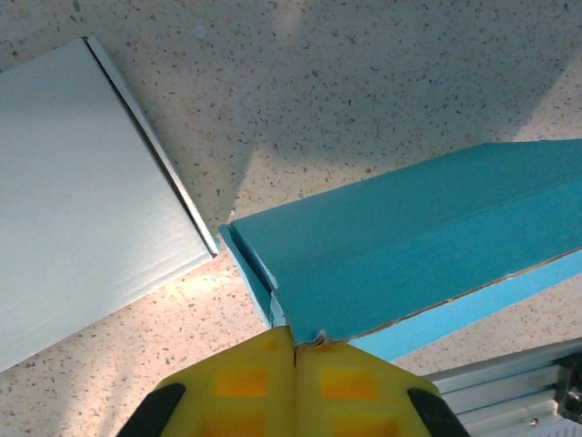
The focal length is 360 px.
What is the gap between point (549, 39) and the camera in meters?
0.25

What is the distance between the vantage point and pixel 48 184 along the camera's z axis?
17.8 centimetres

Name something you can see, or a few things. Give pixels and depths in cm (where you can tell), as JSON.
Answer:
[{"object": "box", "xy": [427, 228]}, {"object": "pale panel", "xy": [82, 201], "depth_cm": 18.4}]

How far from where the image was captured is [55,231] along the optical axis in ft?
0.61

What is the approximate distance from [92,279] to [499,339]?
33.4 cm

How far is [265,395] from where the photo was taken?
0.197 feet

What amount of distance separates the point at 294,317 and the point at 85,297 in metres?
0.15

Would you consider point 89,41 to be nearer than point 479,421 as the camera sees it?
Yes

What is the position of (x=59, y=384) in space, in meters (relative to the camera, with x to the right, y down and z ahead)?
(-0.159, 0.114, 0.240)

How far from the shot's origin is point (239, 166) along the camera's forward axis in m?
0.23

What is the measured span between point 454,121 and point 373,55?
0.254ft

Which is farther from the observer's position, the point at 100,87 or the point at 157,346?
the point at 157,346

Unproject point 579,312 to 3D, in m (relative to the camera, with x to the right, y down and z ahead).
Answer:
(0.274, 0.090, 0.333)

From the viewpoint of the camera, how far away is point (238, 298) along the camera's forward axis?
252 millimetres

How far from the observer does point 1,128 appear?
167mm

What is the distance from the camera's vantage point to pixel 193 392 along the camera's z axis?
2.39 inches

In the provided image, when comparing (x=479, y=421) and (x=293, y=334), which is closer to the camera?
(x=293, y=334)

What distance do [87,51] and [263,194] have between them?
0.12 meters
